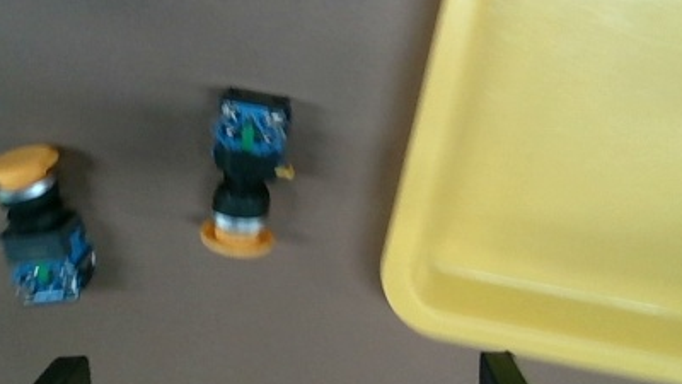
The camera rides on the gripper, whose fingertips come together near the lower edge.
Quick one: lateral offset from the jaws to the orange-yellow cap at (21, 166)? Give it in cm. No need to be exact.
left: 14 cm
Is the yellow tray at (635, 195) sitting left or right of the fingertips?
right
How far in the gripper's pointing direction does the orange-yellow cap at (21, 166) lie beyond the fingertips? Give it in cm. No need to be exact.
17 cm
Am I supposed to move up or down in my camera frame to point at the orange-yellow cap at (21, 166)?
up
